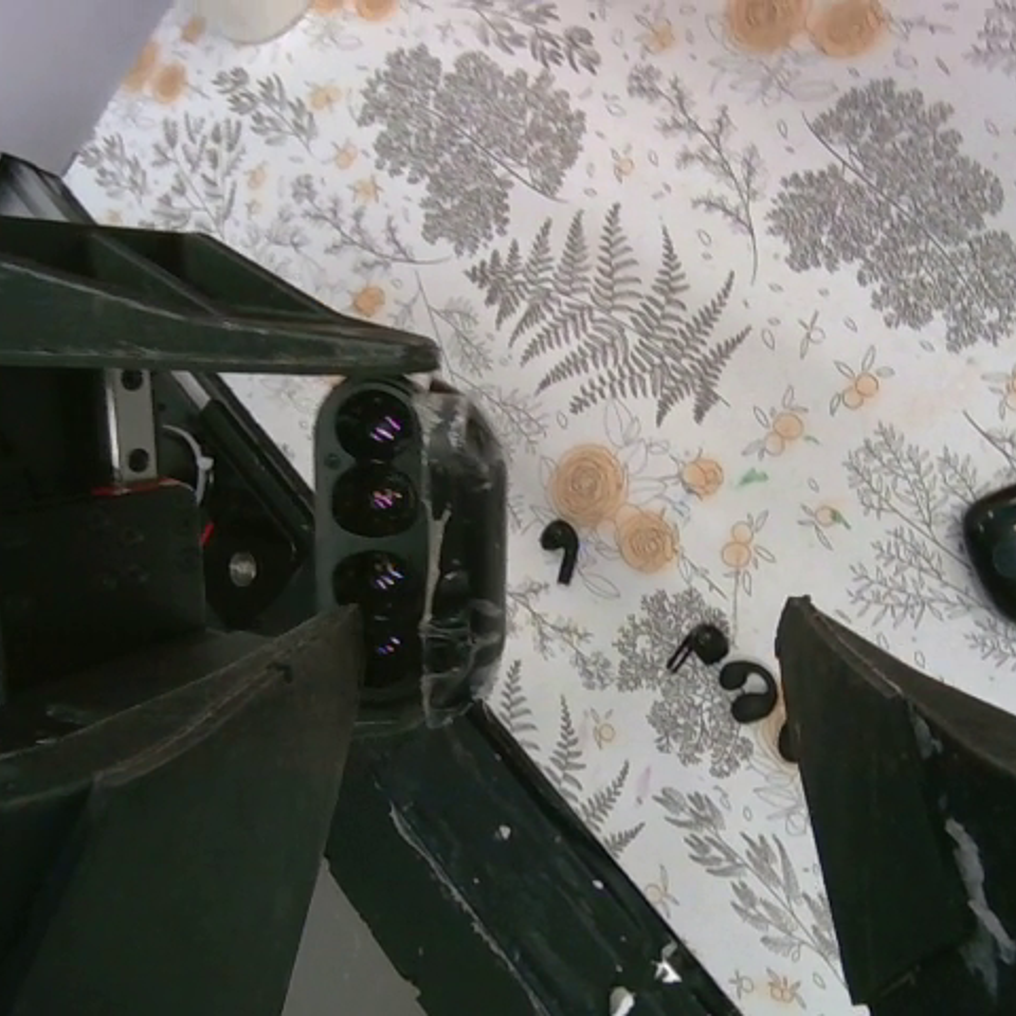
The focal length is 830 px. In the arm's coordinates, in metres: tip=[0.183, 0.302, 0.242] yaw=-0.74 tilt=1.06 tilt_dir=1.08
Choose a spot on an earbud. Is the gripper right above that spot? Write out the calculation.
Earbud: pixel (561, 538)
Going straight down, the gripper lands at: (797, 625)
Error right in the image ~ -0.106 m
Error up in the image ~ 0.041 m
Image right, in the arm's axes = (cos(yaw), sin(yaw)) = (cos(-0.74), sin(-0.74)) = (0.738, -0.674)
Image up, in the arm's axes = (-sin(yaw), cos(yaw)) = (0.674, 0.738)
Move = error right * image right + error up * image up = -0.106 * (0.738, -0.674) + 0.041 * (0.674, 0.738) = (-0.051, 0.102) m
Target = tip + move = (0.183, 0.302) + (-0.051, 0.102) = (0.132, 0.404) m
Length of the move = sqrt((-0.051)**2 + 0.102**2) = 0.114 m
Lined up (within 0.02 m)? 0.114 >= 0.02, so no
